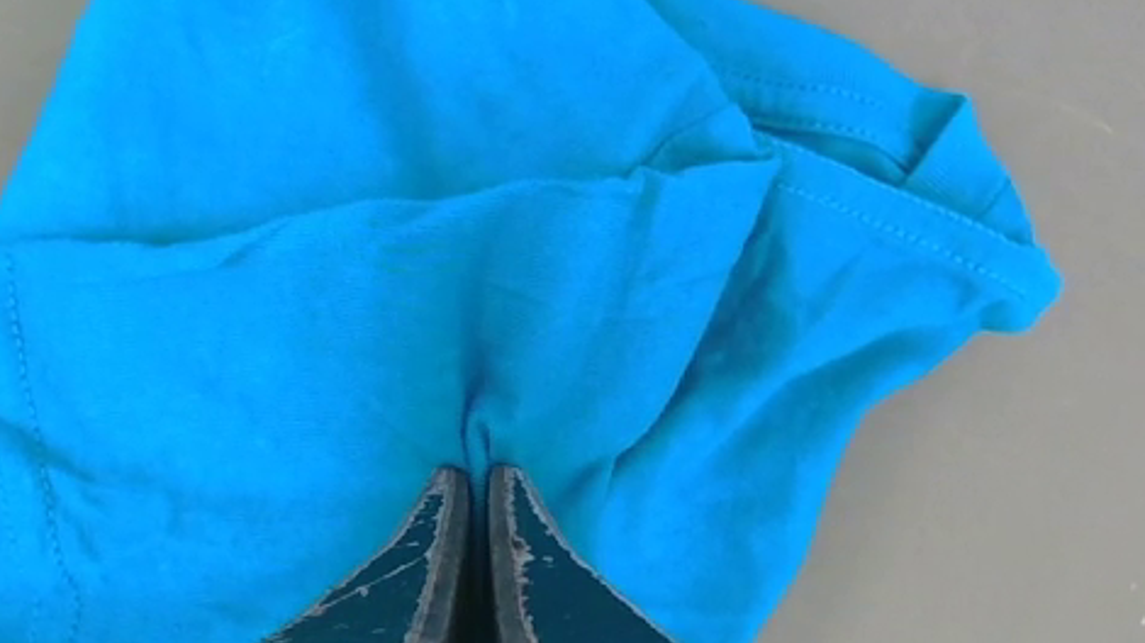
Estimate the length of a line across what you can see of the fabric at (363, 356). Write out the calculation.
True span ≈ 15.9 cm
Opposite edges: (21, 163), (781, 592)
Span in the image = √((781 − 21)² + (592 − 163)²) = 873 px
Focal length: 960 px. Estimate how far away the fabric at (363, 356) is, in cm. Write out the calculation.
Distance = focal length × true span ÷ span in the image = 960 × 15.9 ÷ 873 = 17.5 cm
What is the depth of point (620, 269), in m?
0.161
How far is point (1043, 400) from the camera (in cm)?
21.5
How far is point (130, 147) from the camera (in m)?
0.159
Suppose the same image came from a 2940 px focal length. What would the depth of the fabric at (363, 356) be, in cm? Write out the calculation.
Distance = focal length × true span ÷ span in the image = 2940 × 15.9 ÷ 873 = 53.5 cm
